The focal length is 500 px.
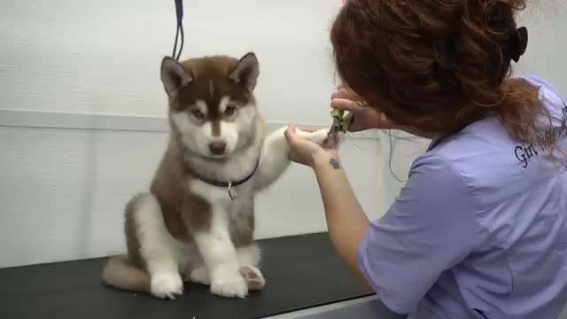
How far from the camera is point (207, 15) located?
4.74ft

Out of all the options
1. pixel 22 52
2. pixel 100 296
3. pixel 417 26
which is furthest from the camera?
pixel 22 52

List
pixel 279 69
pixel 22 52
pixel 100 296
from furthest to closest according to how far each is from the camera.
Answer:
pixel 279 69 > pixel 22 52 > pixel 100 296

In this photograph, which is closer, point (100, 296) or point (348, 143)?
point (100, 296)

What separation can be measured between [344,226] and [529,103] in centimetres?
32

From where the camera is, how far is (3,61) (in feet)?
4.00

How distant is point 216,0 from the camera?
1444 millimetres

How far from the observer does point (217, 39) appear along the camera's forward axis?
57.6 inches

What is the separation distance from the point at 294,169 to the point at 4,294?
92 cm

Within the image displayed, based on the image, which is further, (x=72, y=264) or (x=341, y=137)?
(x=72, y=264)

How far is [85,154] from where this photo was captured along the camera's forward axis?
133 cm

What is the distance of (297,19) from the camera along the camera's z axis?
1583 mm

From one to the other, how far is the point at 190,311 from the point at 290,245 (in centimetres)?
62

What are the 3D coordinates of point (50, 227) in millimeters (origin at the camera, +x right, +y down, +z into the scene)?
(-613, 179, 1308)

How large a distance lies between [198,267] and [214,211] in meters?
0.17

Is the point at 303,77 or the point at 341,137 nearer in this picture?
the point at 341,137

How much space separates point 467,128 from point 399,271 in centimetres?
22

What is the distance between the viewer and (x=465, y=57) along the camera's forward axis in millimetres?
622

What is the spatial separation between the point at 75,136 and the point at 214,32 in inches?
19.3

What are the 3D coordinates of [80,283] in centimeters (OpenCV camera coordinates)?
(-45, 27, 110)

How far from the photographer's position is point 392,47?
0.63m

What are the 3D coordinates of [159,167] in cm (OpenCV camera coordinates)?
(-27, 2, 108)

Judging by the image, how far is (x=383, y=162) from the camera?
1842 mm
